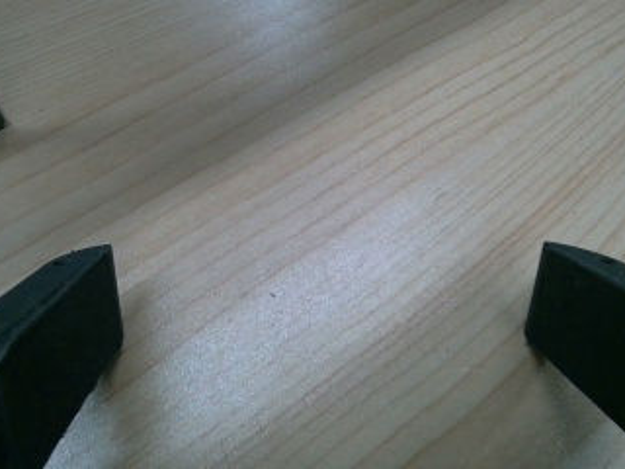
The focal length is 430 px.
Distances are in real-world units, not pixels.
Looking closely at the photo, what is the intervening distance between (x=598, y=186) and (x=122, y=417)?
6.81 inches

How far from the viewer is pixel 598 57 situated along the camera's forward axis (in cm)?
18.9

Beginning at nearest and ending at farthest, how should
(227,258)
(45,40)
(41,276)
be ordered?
1. (41,276)
2. (227,258)
3. (45,40)

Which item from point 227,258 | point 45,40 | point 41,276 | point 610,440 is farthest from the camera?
point 45,40

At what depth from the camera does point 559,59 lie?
187mm

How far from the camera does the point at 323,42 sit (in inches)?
7.38

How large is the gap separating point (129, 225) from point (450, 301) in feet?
0.353

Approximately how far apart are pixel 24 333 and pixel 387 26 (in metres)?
0.188

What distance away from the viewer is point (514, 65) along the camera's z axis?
0.605 feet

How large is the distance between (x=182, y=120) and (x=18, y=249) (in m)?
0.075

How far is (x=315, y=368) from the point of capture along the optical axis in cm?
12.2

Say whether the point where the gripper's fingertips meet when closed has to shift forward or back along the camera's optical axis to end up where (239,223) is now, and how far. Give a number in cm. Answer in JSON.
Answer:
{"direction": "forward", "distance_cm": 2.9}

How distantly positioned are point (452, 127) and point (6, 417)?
161 mm

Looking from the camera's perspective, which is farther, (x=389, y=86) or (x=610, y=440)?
(x=389, y=86)

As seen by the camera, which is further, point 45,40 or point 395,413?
point 45,40

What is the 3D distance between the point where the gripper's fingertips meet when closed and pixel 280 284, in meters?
0.024

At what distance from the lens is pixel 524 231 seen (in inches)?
5.79

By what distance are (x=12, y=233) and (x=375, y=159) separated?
131 mm

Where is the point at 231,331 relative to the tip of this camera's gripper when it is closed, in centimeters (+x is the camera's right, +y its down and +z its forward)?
(-2.5, 2.1, 1.2)

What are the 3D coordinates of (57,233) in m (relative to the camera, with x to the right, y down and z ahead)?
(-0.088, 0.000, 0.138)

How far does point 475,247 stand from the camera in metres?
0.143

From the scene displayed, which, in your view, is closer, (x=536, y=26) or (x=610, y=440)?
(x=610, y=440)

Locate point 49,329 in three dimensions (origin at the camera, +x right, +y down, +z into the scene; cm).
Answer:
(-4.4, 1.6, 6.7)

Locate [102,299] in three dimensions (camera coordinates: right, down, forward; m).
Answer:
(-0.043, 0.014, 0.084)

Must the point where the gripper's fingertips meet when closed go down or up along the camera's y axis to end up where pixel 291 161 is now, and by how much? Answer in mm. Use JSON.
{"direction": "up", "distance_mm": 35}

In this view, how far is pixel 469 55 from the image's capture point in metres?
0.186

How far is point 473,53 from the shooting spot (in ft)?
0.613
